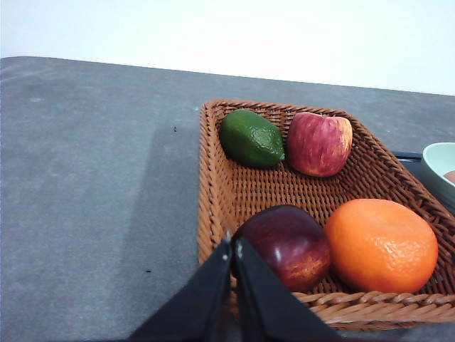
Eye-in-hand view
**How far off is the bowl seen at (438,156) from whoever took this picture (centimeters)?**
37.8 centimeters

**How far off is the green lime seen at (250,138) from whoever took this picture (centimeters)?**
34.9 centimeters

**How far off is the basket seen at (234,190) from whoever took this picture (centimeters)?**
33.6 centimeters

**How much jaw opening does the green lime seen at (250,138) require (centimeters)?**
5.6 centimeters

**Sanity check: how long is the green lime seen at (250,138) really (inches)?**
3.1 inches

